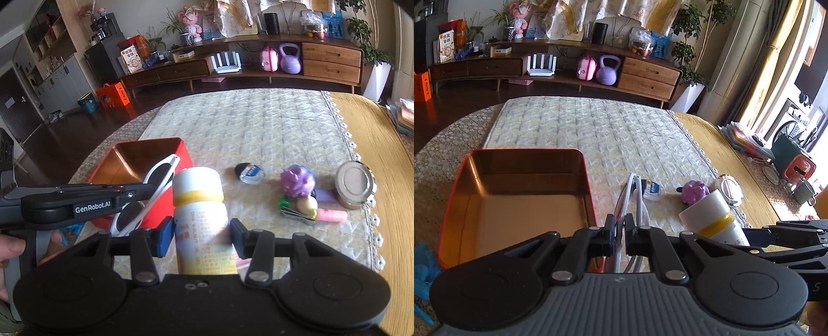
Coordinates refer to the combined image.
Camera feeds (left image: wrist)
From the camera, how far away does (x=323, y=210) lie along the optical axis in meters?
0.226

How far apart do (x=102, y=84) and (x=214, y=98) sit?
2427 mm

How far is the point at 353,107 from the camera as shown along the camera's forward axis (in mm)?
386

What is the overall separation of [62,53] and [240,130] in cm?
364.0

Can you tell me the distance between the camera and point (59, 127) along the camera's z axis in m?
2.760

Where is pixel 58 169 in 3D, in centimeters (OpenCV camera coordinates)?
(-156.5, -8.2, 166.0)

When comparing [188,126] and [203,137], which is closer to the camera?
[203,137]

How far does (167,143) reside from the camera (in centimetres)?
37.0

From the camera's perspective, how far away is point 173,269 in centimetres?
25.3

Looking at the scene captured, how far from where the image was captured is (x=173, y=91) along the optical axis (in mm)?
1956

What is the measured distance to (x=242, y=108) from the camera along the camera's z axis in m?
0.483

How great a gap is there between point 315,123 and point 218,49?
1558 millimetres

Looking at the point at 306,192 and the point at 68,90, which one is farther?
the point at 68,90

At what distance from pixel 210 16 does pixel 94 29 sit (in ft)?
5.213

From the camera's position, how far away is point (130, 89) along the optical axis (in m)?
2.100

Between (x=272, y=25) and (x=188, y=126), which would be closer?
(x=188, y=126)

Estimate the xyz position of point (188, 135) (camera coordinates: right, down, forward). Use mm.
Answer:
(-34, -99, 460)
